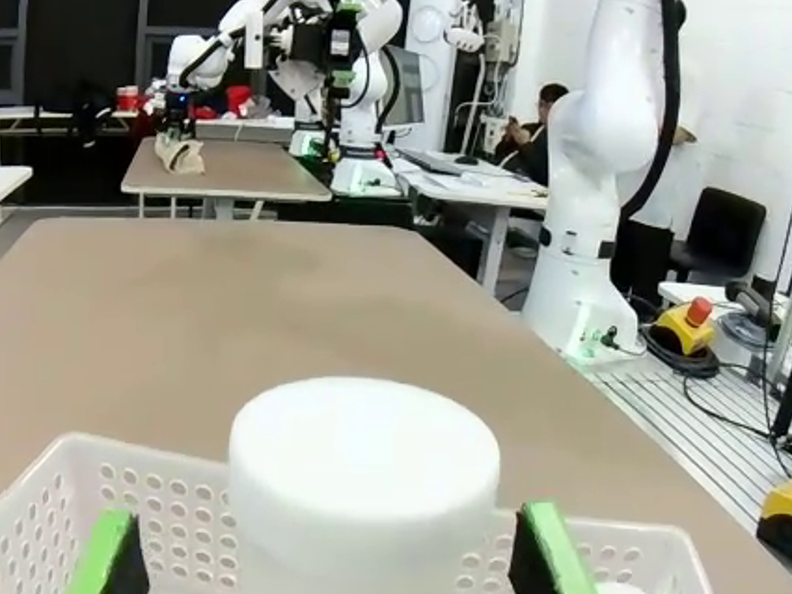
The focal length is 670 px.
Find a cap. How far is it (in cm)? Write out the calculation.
Pixel: (360, 477)
Edge pixels: (232, 477), (498, 477)
Size in the image = 498 - 232 = 266 px
Physical size ≈ 4.9 cm
Distance = focal length · physical size / size in the image = 670 · 4.9 / 266 = 12.3 cm
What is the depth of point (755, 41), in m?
2.52
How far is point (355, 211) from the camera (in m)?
1.98
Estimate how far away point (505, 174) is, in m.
2.64
